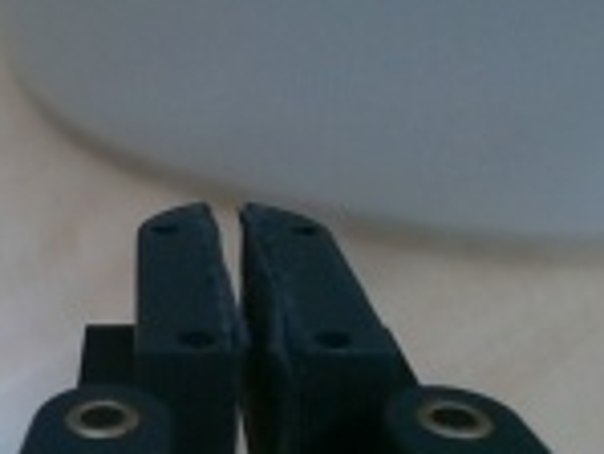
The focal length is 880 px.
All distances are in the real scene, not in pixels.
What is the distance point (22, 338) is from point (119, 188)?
0.04 metres

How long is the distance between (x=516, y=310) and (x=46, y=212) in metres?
0.10

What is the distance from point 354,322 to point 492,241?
0.11m

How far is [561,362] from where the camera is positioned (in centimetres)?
17.4

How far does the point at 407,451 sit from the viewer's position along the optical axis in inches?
2.79

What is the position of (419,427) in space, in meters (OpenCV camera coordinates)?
(0.009, 0.016, 0.074)

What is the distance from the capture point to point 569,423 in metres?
0.17

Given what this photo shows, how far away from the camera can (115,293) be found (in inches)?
6.80

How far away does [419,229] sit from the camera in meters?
0.19

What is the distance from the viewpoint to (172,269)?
0.309 feet

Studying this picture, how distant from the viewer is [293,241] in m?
0.10

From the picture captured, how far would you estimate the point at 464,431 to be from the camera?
0.07 m

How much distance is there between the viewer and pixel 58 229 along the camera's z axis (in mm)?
180

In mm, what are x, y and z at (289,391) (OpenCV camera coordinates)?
(-1, 15, 80)

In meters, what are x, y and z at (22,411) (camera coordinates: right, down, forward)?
(-0.052, 0.034, 0.157)
